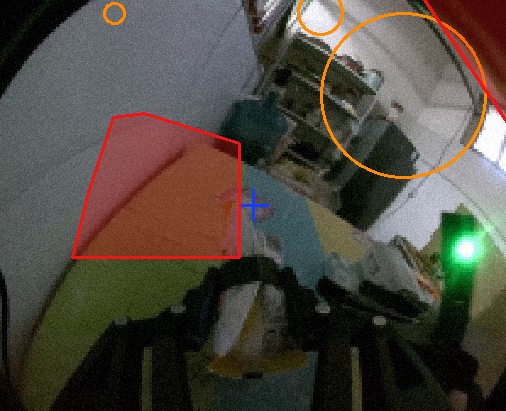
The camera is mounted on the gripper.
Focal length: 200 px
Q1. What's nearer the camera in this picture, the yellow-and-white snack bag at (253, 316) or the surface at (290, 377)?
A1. Of the yellow-and-white snack bag at (253, 316) and the surface at (290, 377), the shallower in depth is the yellow-and-white snack bag at (253, 316).

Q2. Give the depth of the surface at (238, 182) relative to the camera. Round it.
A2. The distance from the camera to the surface at (238, 182) is 0.29 m.

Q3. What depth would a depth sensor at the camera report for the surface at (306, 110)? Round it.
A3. The surface at (306, 110) is at a depth of 1.60 m.

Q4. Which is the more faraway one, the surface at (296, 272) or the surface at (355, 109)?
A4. Between the surface at (296, 272) and the surface at (355, 109), the more distant from the lens is the surface at (355, 109).

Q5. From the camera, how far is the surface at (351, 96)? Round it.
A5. The image puts the surface at (351, 96) at a depth of 1.58 m.

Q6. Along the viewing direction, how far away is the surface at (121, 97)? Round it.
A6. By my estimate, the surface at (121, 97) is 0.09 m from the camera.

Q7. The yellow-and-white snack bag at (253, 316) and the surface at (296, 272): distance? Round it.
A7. From the yellow-and-white snack bag at (253, 316) to the surface at (296, 272) it is 0.13 m.

